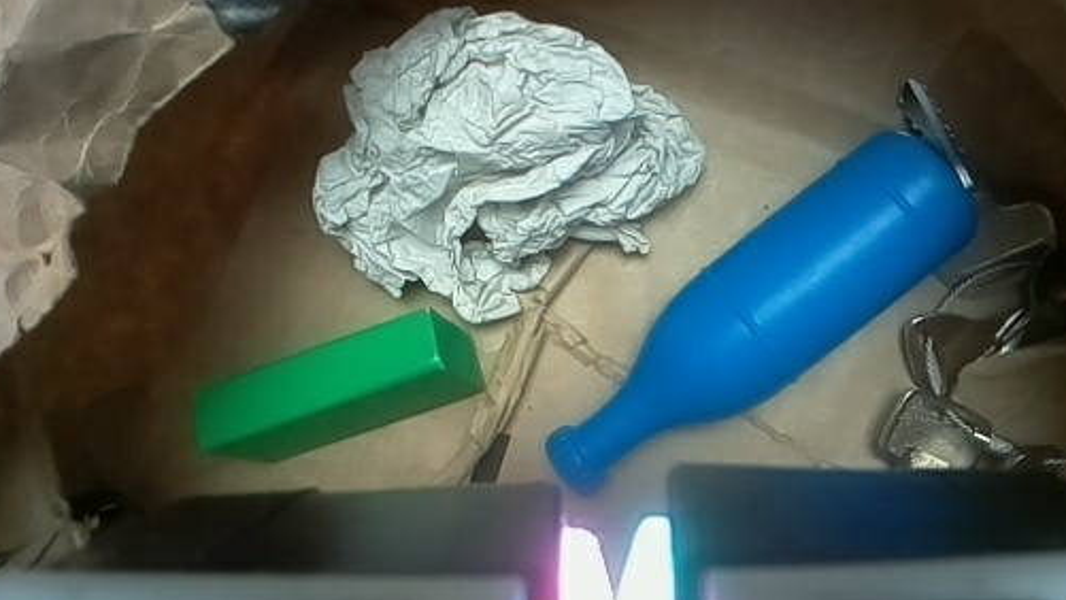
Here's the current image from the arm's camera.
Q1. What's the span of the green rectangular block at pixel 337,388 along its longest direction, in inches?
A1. 2.7 inches

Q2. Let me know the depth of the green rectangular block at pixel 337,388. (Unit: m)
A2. 0.158 metres

